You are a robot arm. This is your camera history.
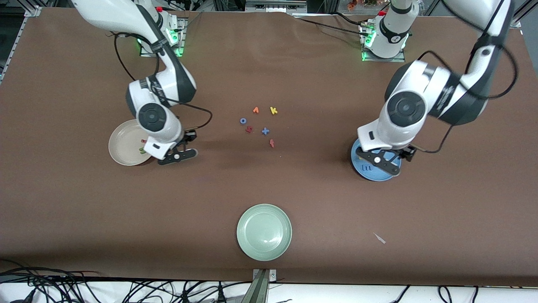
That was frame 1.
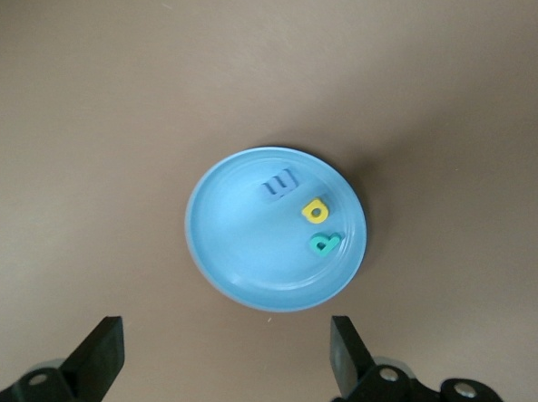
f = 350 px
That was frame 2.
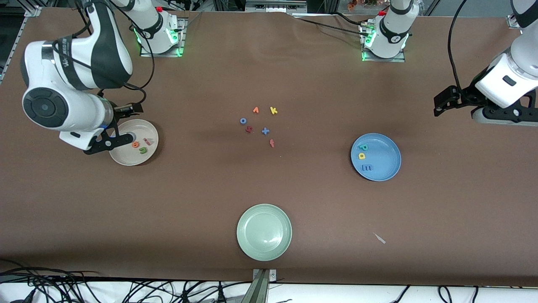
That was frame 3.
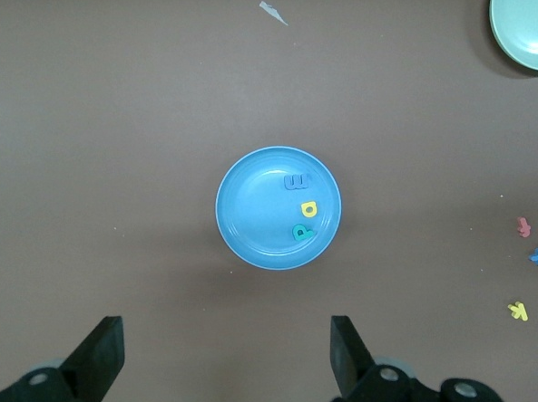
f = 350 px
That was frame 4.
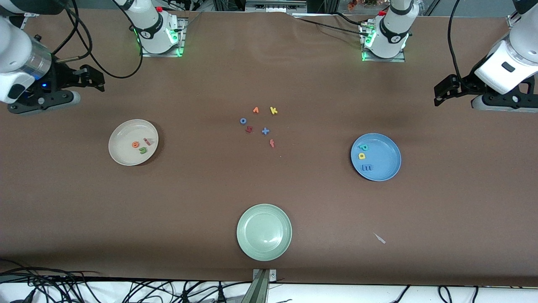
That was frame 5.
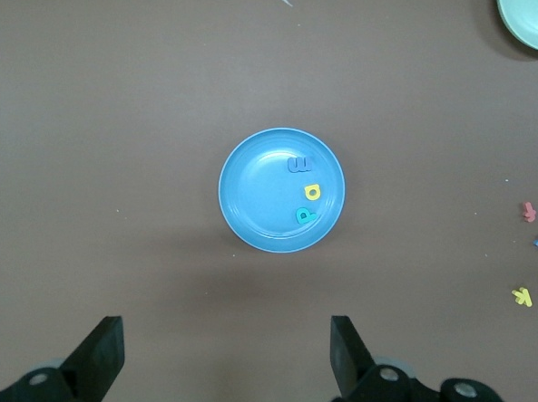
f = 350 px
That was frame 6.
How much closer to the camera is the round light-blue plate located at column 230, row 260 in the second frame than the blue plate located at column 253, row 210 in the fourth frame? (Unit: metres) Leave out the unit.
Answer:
0.149
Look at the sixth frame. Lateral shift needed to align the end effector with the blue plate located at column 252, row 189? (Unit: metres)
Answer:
0.013 right
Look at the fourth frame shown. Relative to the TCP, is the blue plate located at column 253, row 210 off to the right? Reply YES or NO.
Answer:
YES
